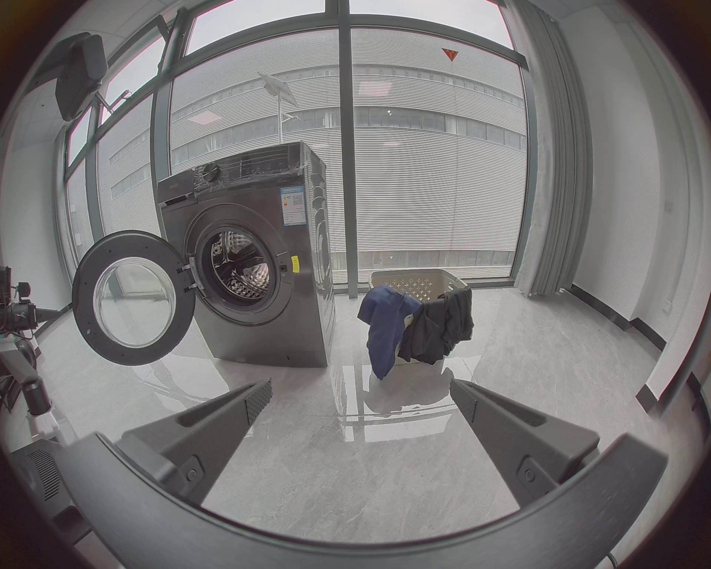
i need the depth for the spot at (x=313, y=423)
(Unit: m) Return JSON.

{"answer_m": 0.560}

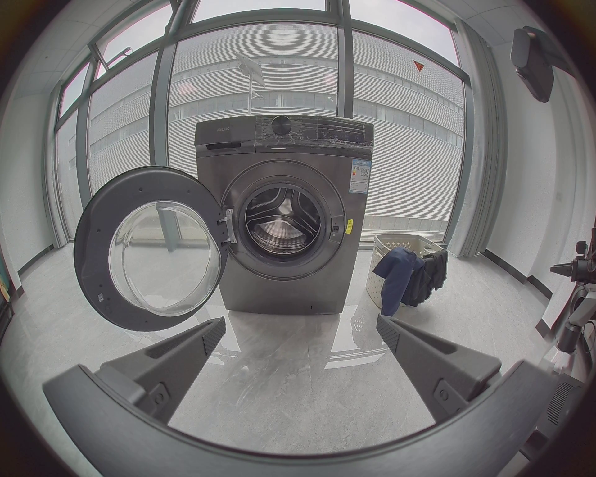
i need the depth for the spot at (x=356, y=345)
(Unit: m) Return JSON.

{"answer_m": 0.600}

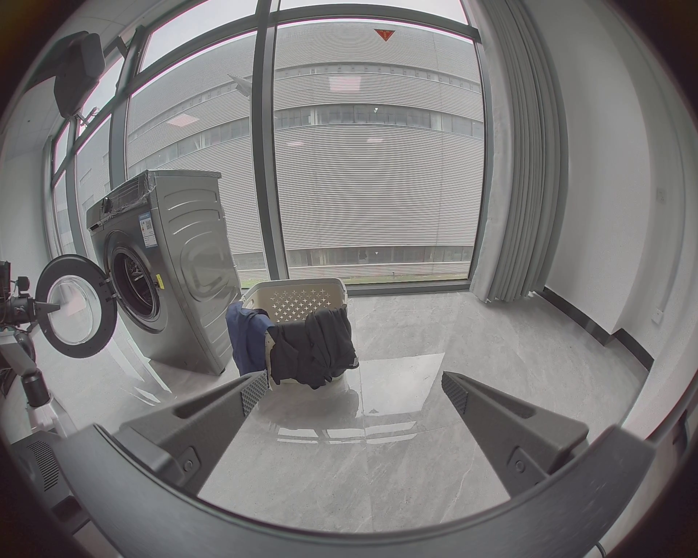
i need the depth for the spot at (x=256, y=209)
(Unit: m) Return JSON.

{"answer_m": 1.097}

